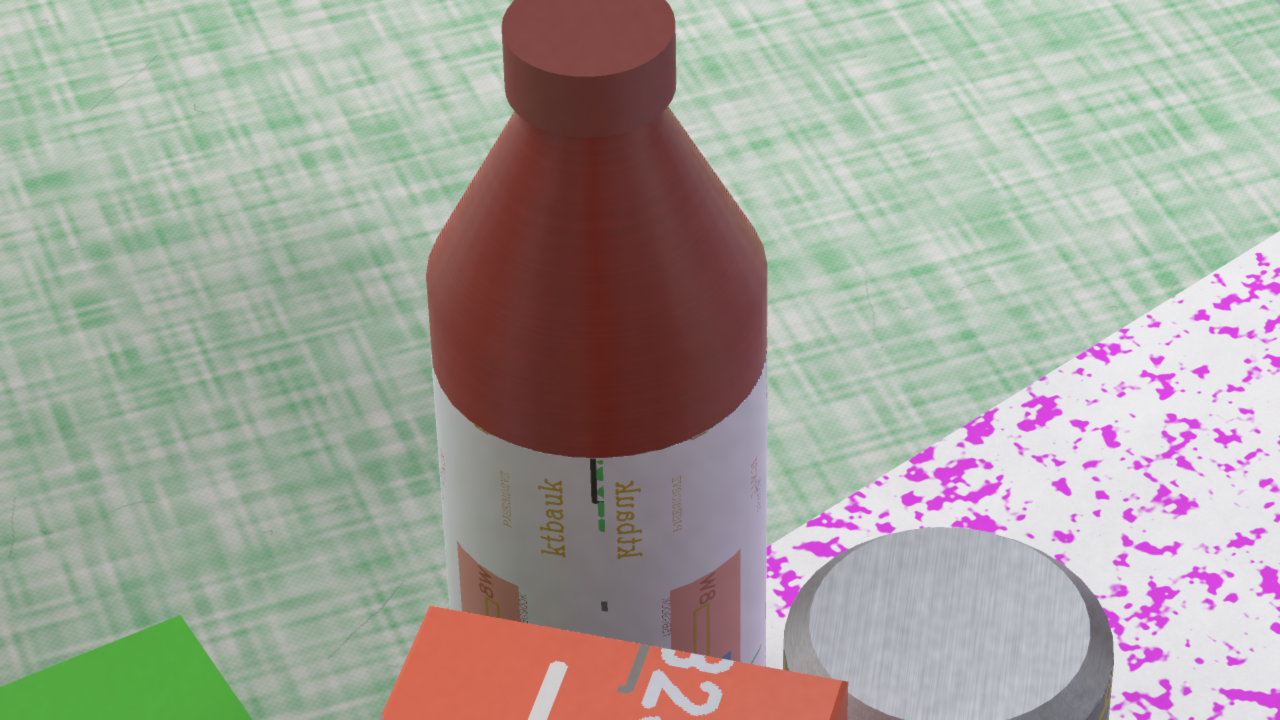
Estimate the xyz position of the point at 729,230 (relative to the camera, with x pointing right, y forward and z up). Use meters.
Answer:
(0.016, 0.671, 0.023)

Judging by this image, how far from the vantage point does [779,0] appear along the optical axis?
960 millimetres

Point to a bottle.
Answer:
(602, 353)

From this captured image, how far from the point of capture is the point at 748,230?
2.233 feet

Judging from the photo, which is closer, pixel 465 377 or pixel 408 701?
pixel 408 701

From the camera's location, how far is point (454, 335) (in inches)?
26.37

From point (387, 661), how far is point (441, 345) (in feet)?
0.417

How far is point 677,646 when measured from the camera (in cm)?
70.7

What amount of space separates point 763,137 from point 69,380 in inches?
7.15

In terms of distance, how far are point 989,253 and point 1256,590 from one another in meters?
0.123

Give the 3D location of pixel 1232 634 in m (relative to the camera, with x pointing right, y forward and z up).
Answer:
(0.124, 0.786, -0.057)

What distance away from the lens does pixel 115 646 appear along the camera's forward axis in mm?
732

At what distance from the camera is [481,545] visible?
69.9 centimetres

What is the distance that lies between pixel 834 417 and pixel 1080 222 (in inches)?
3.59

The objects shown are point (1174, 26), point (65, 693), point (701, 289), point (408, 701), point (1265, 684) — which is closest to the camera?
point (408, 701)

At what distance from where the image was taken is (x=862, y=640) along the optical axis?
59.9 cm

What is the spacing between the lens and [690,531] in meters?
0.690

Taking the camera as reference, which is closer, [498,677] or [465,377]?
[498,677]
